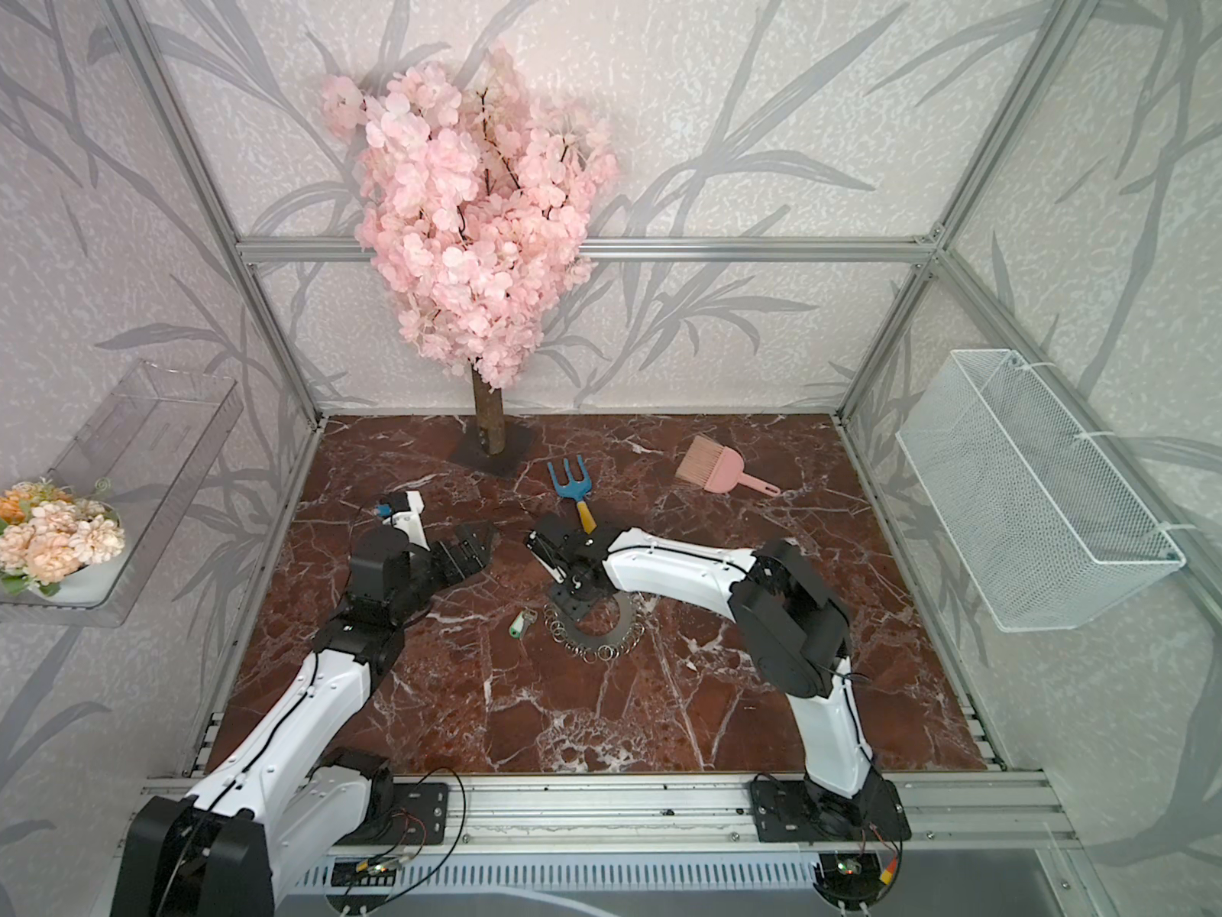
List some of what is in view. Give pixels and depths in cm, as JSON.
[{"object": "key with green tag", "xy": [526, 617], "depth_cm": 93.0}, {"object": "pink cherry blossom tree", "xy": [476, 234], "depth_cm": 76.1}]
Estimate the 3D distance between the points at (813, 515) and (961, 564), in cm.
30.4
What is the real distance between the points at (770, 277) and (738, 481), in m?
0.386
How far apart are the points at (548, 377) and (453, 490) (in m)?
0.321
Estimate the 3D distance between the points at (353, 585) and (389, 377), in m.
0.672
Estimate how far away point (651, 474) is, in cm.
113.8
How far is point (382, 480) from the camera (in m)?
1.135
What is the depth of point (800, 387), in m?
1.232
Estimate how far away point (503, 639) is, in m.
0.908
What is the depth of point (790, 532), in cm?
104.3
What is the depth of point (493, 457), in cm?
116.1
